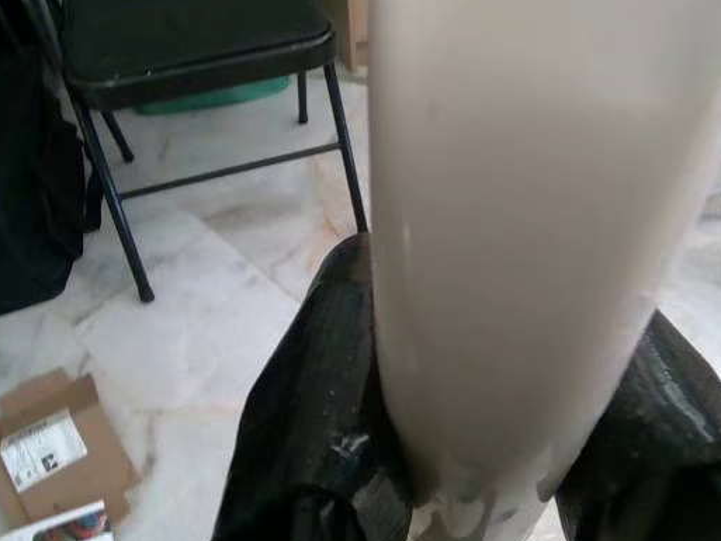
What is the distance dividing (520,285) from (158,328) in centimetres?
99.2

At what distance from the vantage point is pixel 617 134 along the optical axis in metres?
0.059

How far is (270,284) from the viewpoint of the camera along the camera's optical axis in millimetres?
1043

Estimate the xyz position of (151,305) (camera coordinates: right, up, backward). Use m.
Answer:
(-0.368, -0.062, -1.020)

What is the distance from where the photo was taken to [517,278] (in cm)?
7.1

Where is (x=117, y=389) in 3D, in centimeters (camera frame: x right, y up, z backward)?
(-38.3, -18.9, -91.4)

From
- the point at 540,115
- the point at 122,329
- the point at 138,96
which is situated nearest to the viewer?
the point at 540,115

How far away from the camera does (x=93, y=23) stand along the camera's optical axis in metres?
0.861

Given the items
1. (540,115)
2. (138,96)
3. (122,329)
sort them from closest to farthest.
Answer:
(540,115), (138,96), (122,329)

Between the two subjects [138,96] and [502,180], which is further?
[138,96]

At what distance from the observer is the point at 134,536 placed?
77.4 centimetres

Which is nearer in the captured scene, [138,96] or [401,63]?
[401,63]

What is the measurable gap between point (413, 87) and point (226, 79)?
0.811 meters

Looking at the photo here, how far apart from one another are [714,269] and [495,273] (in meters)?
1.177

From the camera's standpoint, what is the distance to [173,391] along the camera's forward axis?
35.80 inches

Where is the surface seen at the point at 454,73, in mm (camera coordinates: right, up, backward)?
(10, 22, -62)

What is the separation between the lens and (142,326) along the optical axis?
0.989 metres

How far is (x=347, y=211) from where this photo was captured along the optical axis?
1.162m

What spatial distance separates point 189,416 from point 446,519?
87.5 cm

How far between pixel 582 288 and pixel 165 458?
876mm

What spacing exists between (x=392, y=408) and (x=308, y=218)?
109.2cm

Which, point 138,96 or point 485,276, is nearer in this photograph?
point 485,276

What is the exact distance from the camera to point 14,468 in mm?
792
